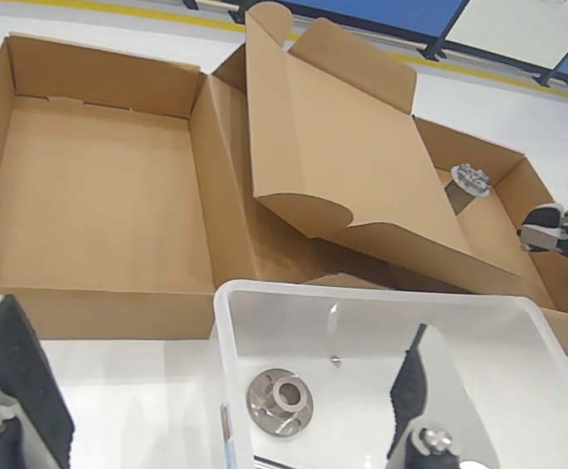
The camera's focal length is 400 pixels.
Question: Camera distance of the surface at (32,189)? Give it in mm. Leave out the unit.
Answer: 366

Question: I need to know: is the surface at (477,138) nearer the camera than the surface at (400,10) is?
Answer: yes

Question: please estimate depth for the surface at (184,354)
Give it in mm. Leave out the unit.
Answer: 318

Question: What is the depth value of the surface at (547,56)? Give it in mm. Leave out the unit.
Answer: 3351

